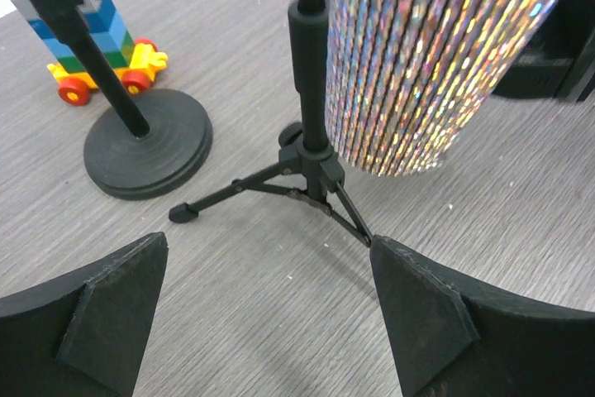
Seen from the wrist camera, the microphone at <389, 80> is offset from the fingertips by 0.043 m right.
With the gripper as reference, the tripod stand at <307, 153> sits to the right.
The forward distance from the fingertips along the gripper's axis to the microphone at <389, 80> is 0.028 m.
